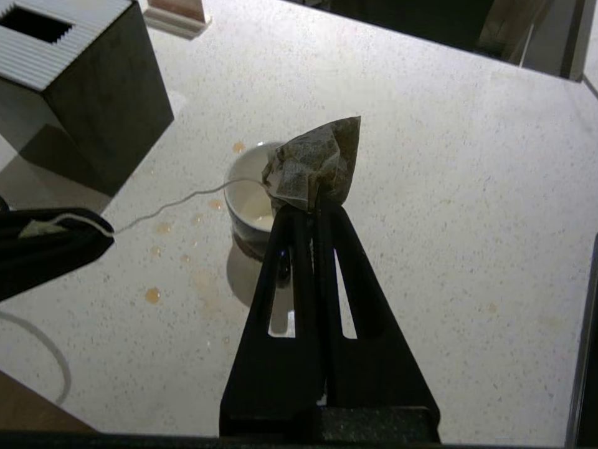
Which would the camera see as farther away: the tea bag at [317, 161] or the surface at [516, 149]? I'd go with the surface at [516, 149].
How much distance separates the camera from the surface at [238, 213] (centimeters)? Depth: 33 cm.
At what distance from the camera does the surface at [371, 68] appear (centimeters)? Roughly 53 cm.
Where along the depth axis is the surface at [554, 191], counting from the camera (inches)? About 17 in.
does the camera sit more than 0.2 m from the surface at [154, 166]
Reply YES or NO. YES.
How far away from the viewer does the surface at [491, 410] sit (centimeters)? The surface at [491, 410] sits about 34 cm away.
